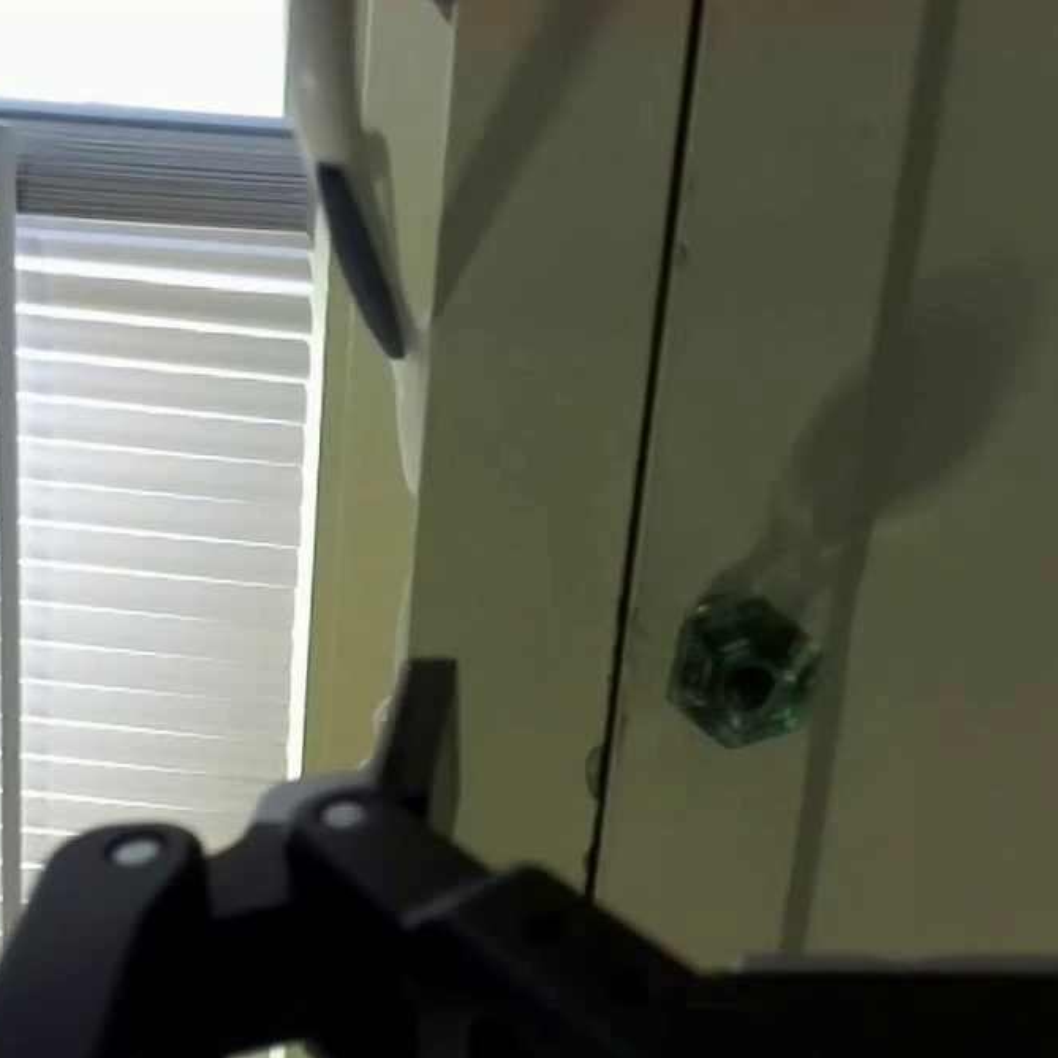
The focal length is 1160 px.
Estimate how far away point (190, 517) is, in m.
0.558
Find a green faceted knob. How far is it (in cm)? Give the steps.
Pixel: (748, 658)
Edges: (728, 747), (759, 598)
Apparent size = sqrt((759 - 728)^2 + (747 - 598)^2) = 152 px
Actual size ≈ 3.1 cm
Distance from the camera = focal length * actual size / apparent size = 1160 * 3.1 / 152 = 23.7 cm
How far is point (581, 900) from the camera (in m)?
0.095
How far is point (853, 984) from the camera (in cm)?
9.4
